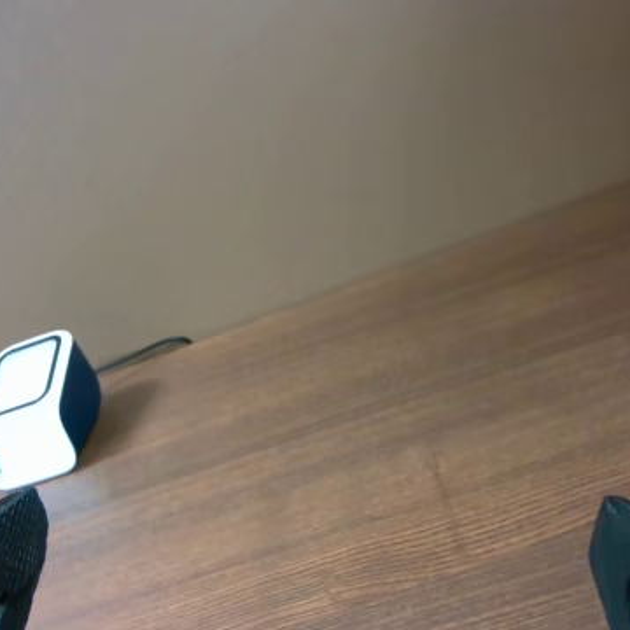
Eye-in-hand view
Q1. Please estimate how far the white cube scanner lies ahead of the gripper tips along its pointing axis. In centimeters, please. Just the number.
A1. 31.5

Q2. Tell me the sideways distance I'd have to cover to line up with the white cube scanner. In centimeters, please.
A2. left 23.8

